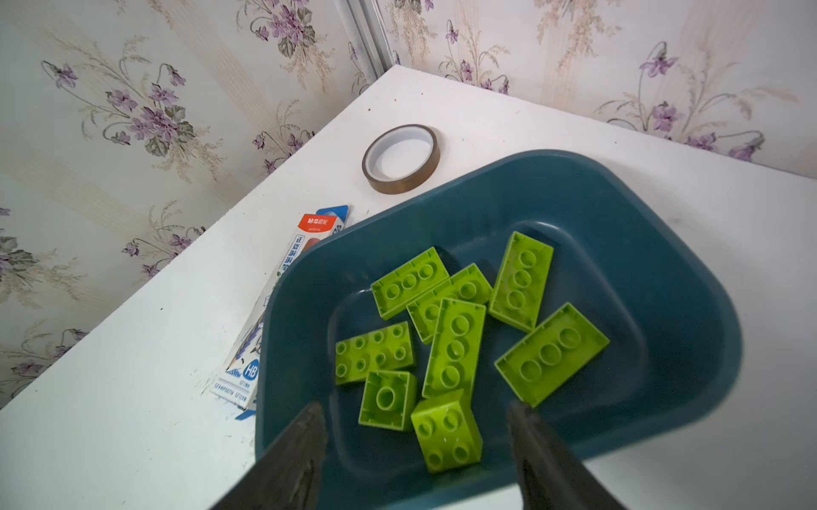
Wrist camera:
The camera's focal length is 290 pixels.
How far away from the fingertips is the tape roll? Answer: 0.297 metres
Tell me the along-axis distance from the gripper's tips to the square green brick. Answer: 0.040 metres
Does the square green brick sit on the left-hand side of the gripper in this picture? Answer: nope
